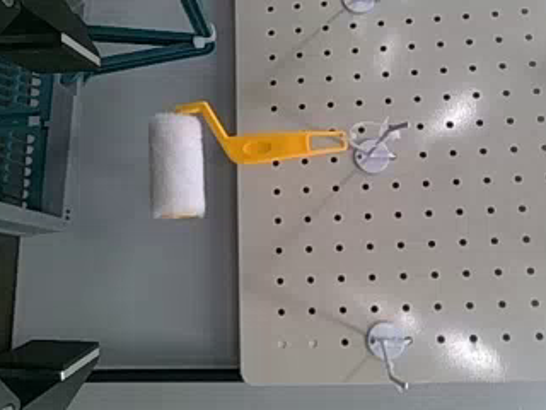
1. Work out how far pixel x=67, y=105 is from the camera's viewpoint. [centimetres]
I'd estimate 28.5 centimetres.
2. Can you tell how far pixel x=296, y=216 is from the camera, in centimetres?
36.0 centimetres or so.
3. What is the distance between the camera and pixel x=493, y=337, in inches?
12.8 inches.
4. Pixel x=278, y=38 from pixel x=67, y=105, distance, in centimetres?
Somewhere around 22.0 centimetres.
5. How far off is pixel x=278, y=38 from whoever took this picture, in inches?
I'd say 15.4 inches.
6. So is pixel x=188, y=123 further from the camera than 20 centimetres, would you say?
yes
